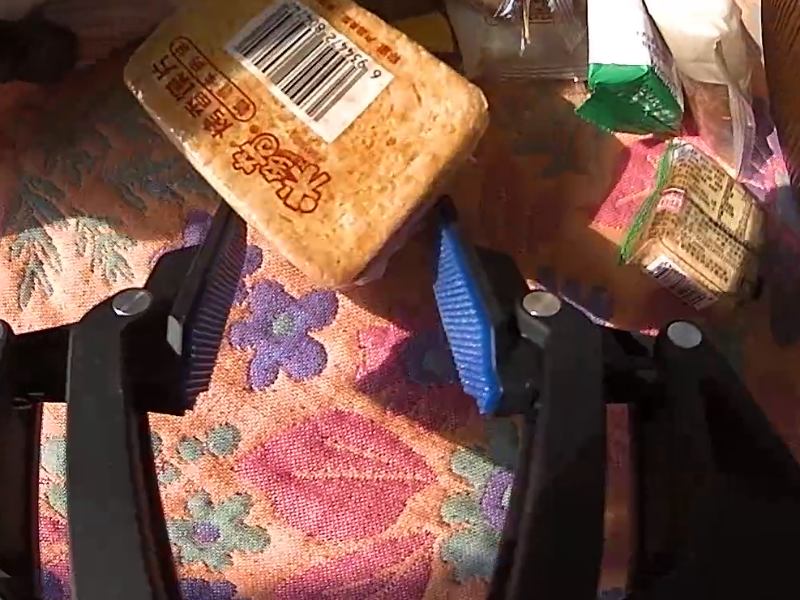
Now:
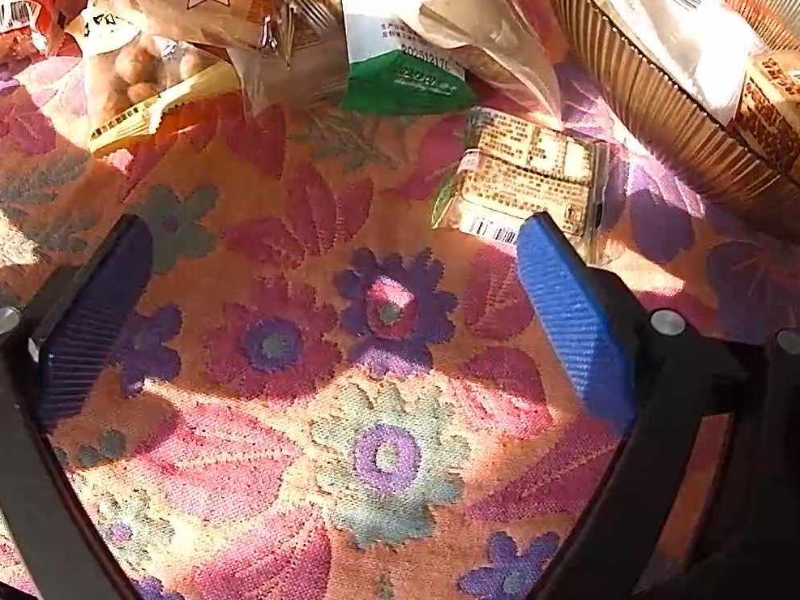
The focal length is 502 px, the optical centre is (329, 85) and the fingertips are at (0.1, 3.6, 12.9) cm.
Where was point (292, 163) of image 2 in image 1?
[489, 151]
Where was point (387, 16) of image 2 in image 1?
[645, 24]
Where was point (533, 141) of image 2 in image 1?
[726, 195]
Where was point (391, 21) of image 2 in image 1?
[647, 31]
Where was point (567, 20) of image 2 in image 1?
[777, 69]
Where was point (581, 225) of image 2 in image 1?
[747, 297]
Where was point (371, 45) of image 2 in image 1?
[616, 48]
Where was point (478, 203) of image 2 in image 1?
[673, 250]
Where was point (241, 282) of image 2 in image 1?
[417, 280]
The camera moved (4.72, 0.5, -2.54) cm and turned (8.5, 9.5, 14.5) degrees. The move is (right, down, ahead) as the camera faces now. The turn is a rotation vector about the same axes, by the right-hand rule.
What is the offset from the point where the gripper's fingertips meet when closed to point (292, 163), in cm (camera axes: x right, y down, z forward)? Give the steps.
Match in image 1: (489, 151)
Lens distortion: small
Without the rotation = (489, 151) rotated by (-8.5, -9.5, -14.5) degrees = (425, 192)
Parallax in x = 425 - 292 = 133 px
Pixels from centre = 425 - 329 = 96 px
Depth = (focal length * move right - pixels from centre * move ahead) / parallax = (502 * 4.72 - 96 * (-2.54)) / 133 = (2369.44 - (-243.84)) / 133 = 2613.28 / 133 = 19.6 cm
Right of the camera = (x - centre x) * depth / focal length = (292 - 329) * 19.6 / 502 = -1.4 cm
Down from the camera = (y - centre y) * depth / focal length = (163 - 85) * 19.6 / 502 = 3.0 cm
Offset = (right, down, depth) - fingertips = (-1.4, 3.0, 19.6) - (0.1, 3.6, 12.9) = (-1.5, -0.6, 6.7) cm
Between the fingers? no
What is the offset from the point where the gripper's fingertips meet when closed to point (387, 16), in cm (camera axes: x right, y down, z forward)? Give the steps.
Match in image 1: (645, 24)
Lens distortion: too large to triangulate
Depth: about 17.3 cm
Right of the camera = (x - centre x) * depth / focal length = (387 - 329) * 17.3 / 502 = 2.0 cm
Down from the camera = (y - centre y) * depth / focal length = (16 - 85) * 17.3 / 502 = -2.4 cm
Offset = (right, down, depth) - fingertips = (2.0, -2.4, 17.3) - (0.1, 3.6, 12.9) = (1.9, -6.0, 4.4) cm
Between the fingers? no
